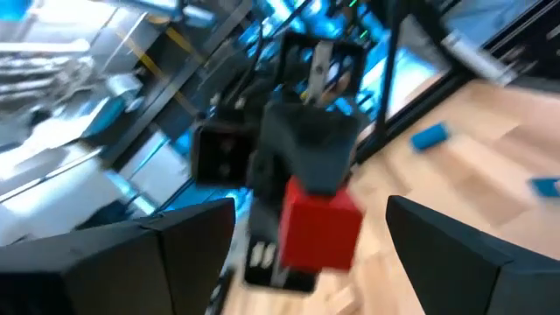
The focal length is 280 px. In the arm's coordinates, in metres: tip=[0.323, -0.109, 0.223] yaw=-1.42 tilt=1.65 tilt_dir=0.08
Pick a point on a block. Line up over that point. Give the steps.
Block: pixel (319, 223)
Spot straight below the gripper: (318, 220)
Error right in the image ≈ -0.001 m
Error up in the image ≈ 0.003 m
Image right, in the arm's axes = (cos(yaw), sin(yaw)) = (cos(-1.42), sin(-1.42)) = (0.150, -0.989)
Image up, in the arm's axes = (-sin(yaw), cos(yaw)) = (0.989, 0.150)
Move = error right × image right + error up × image up = -0.001 × (0.150, -0.989) + 0.003 × (0.989, 0.150) = (0.003, 0.001) m
New position = tip + move = (0.323, -0.109) + (0.003, 0.001) = (0.326, -0.108) m
Length of the move = √(0.003² + 0.001²) = 0.003 m
Already lined up (within 0.02 m)? 0.003 < 0.02, so yes
